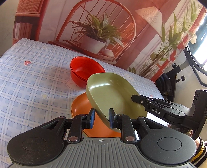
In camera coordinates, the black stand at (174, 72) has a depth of 77.5 cm.
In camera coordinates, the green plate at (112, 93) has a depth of 22.3 cm.
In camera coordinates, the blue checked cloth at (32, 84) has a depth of 21.8 cm.
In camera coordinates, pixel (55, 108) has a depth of 21.6 cm.
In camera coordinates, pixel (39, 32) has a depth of 38.6 cm.
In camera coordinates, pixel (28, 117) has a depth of 16.1 cm.
